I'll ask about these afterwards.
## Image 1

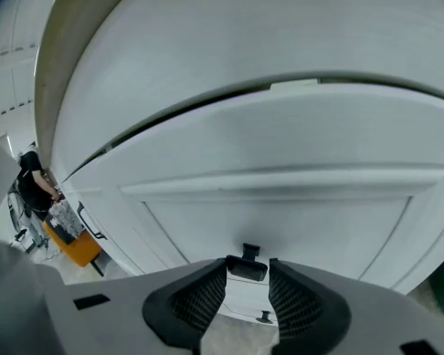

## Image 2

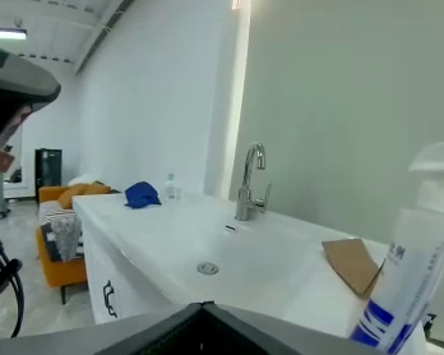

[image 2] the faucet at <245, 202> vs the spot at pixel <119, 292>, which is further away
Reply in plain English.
The faucet at <245, 202> is farther.
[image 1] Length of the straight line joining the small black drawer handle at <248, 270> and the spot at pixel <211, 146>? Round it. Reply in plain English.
I'd say 10 centimeters.
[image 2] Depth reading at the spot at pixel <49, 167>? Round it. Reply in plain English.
It's 260 centimeters away.
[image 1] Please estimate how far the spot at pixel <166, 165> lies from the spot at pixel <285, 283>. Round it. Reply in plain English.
Looks like 11 centimeters.
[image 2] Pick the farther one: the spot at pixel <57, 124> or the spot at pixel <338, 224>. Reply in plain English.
The spot at pixel <57, 124> is further away.
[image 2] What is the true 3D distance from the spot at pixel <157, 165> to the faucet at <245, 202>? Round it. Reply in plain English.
Somewhere around 69 centimeters.
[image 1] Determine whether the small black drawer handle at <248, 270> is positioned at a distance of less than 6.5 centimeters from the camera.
No.
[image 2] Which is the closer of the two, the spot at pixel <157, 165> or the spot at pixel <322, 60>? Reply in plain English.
I'd say the spot at pixel <322, 60>.
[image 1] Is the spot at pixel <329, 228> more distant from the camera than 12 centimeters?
No.
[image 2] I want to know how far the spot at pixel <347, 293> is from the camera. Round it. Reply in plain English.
That's 29 centimeters.
